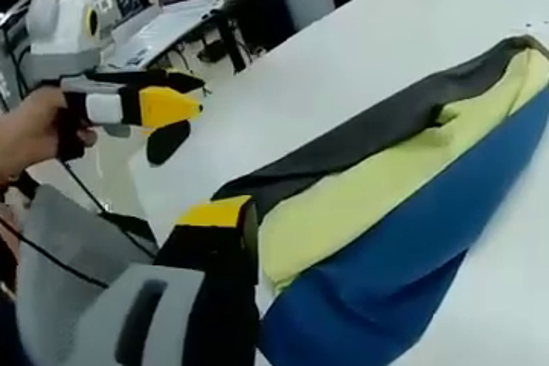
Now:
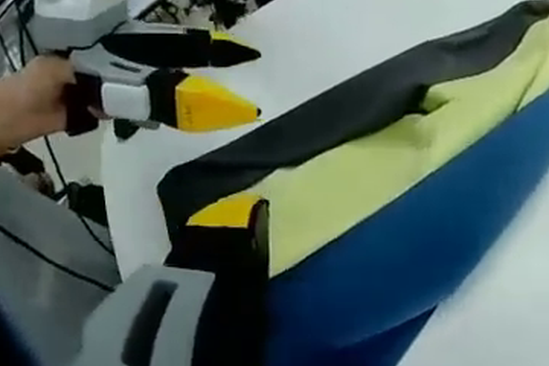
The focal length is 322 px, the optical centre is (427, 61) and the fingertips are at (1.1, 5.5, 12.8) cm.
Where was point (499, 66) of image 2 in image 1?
[491, 89]
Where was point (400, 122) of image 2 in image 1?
[422, 133]
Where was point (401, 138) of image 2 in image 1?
[425, 143]
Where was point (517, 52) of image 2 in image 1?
[504, 78]
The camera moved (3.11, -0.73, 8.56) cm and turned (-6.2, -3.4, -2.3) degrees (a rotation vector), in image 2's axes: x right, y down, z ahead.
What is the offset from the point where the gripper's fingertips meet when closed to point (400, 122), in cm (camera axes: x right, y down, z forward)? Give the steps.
In image 1: (422, 133)
Lens distortion: small
Without the rotation = (422, 133) rotated by (6.2, 3.4, 2.3) degrees = (439, 97)
Shift in x = 439 − 400 = 39 px
Pixels from centre = 439 − 427 = 12 px
Depth = (focal length × move right − pixels from centre × move ahead) / shift = (322 × 3.11 − 12 × 8.56) / 39 = (1001.42 − 102.72) / 39 = 898.7 / 39 = 23.0 cm
Right of the camera = (x − centre x) × depth / focal length = (400 − 427) × 23.0 / 322 = -1.9 cm
Down from the camera = (y − centre y) × depth / focal length = (122 − 61) × 23.0 / 322 = 4.4 cm
From the fingertips = (right, down, depth) − fingertips = (-1.9, 4.4, 23.0) − (1.1, 5.5, 12.8) = (-3.0, -1.1, 10.2) cm
Between the fingers? no
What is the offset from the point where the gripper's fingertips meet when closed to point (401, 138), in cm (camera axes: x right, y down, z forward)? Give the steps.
In image 1: (425, 143)
Lens distortion: small
Without the rotation = (425, 143) rotated by (6.2, 3.4, 2.3) degrees = (441, 107)
Shift in x = 441 − 401 = 40 px
Pixels from centre = 441 − 427 = 14 px
Depth = (focal length × move right − pixels from centre × move ahead) / shift = (322 × 3.11 − 14 × 8.56) / 40 = (1001.42 − 119.84) / 40 = 881.58 / 40 = 22.0 cm
Right of the camera = (x − centre x) × depth / focal length = (401 − 427) × 22.0 / 322 = -1.8 cm
Down from the camera = (y − centre y) × depth / focal length = (138 − 61) × 22.0 / 322 = 5.3 cm
From the fingertips = (right, down, depth) − fingertips = (-1.8, 5.3, 22.0) − (1.1, 5.5, 12.8) = (-2.9, -0.2, 9.2) cm
Between the fingers? no
